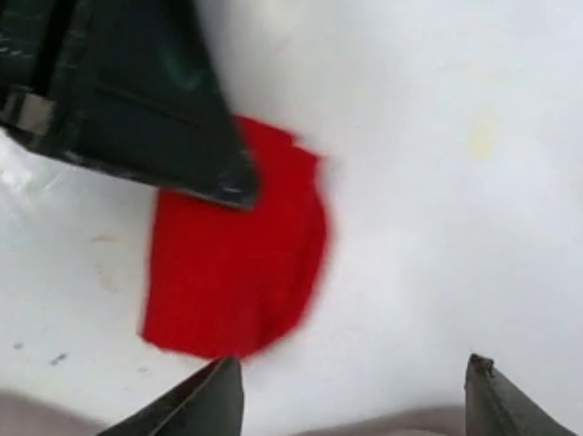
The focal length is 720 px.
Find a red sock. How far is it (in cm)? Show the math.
Position in the image: (235, 273)
Edge pixels: (155, 226), (323, 254)
Size in pixels = √((323 − 155)² + (254 − 226)²) = 170 px
True size ≈ 6.7 cm
Depth = focal length × true size ÷ size in pixels = 720 × 6.7 ÷ 170 = 28.4 cm
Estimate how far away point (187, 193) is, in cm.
23.8
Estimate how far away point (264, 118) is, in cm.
28.2
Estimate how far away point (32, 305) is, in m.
0.283
